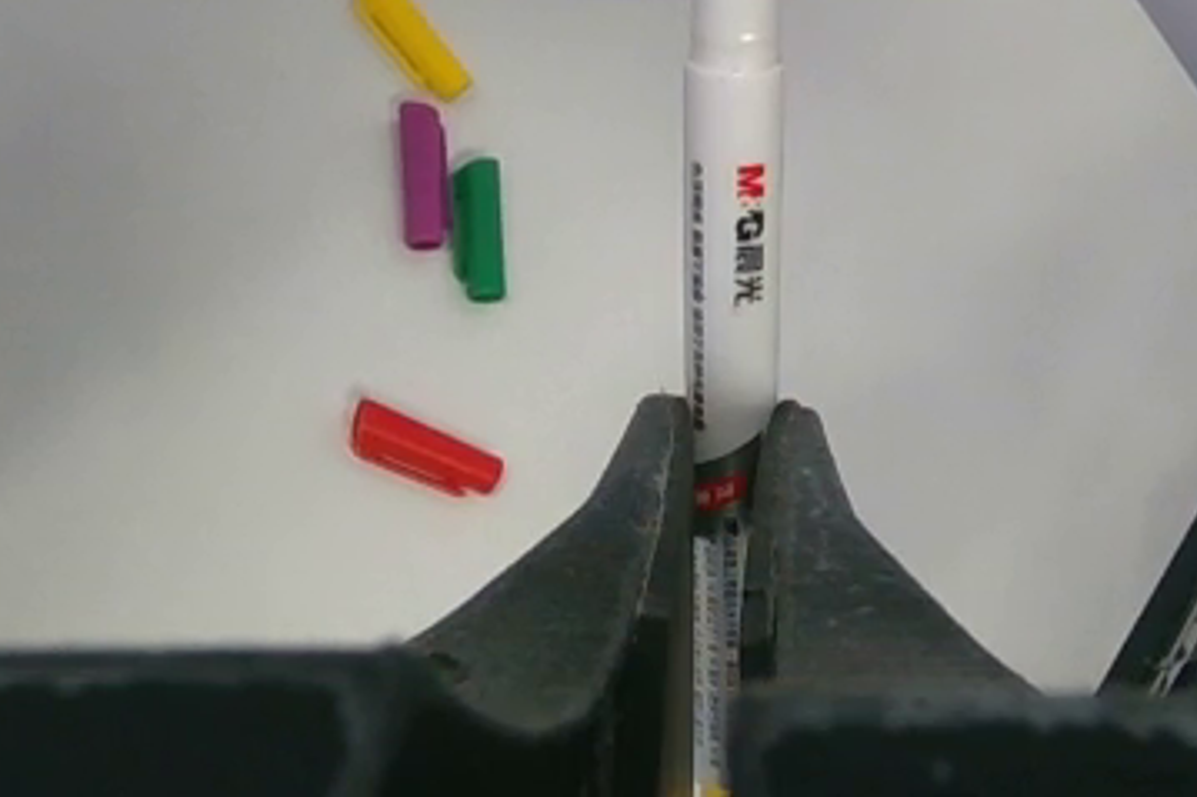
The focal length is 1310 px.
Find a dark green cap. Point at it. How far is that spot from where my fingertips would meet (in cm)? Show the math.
Where the fingertips would meet: at (807, 444), depth ≈ 14.9 cm
Dark green cap: at (475, 228), depth ≈ 37.1 cm
Forward = object depth - fingertip depth = 37.1 - 14.9 = 22.2 cm
Right of the fingertips ≈ -9.3 cm
Down from the fingertips ≈ -3.3 cm
Straight-line distance = sqrt(forward^2 + right^2 + down^2) = sqrt(22.2^2 + (-9.3)^2 + (-3.3)^2) = 24.3 cm
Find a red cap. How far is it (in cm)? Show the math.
Location: (428, 448)
Opposite edges: (350, 421), (497, 486)
Size in pixels = sqrt((497 - 350)^2 + (486 - 421)^2) = 161 px
Physical size ≈ 4.2 cm
Depth = focal length * physical size / size in pixels = 1310 * 4.2 / 161 = 34.2 cm
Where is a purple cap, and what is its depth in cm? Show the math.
Location: (421, 175)
Opposite edges: (420, 101), (427, 247)
Size in pixels = sqrt((427 - 420)^2 + (247 - 101)^2) = 146 px
Physical size ≈ 4.3 cm
Depth = focal length * physical size / size in pixels = 1310 * 4.3 / 146 = 38.6 cm
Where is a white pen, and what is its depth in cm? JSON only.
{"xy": [735, 171], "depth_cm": 12.5}
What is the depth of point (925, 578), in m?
0.44
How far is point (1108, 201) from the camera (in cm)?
56.7
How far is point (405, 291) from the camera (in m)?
0.36
